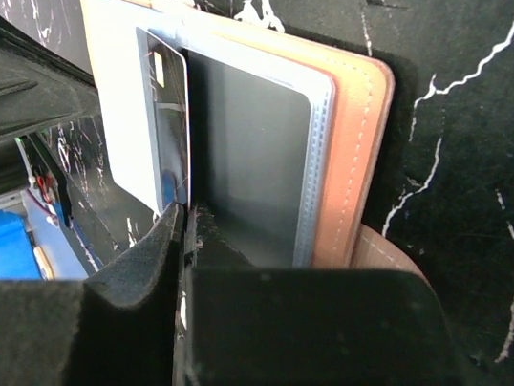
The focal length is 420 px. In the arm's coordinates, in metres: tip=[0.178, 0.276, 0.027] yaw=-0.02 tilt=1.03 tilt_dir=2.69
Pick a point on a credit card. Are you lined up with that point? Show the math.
Credit card: pixel (170, 123)
Spot straight below the gripper: (221, 196)
Gap right in the picture ~ -0.022 m
Gap up in the picture ~ 0.024 m
Picture right, in the arm's axes = (cos(yaw), sin(yaw)) = (cos(-0.02), sin(-0.02)) = (1.000, -0.020)
Picture up, in the arm's axes = (-sin(yaw), cos(yaw)) = (0.020, 1.000)
Move = gap right * picture right + gap up * picture up = -0.022 * (1.000, -0.020) + 0.024 * (0.020, 1.000) = (-0.022, 0.024) m
Goal = tip + move = (0.178, 0.276) + (-0.022, 0.024) = (0.156, 0.300) m
Distance to move = sqrt((-0.022)**2 + 0.024**2) = 0.033 m
Lined up (within 0.02 m)? 0.033 >= 0.02, so no
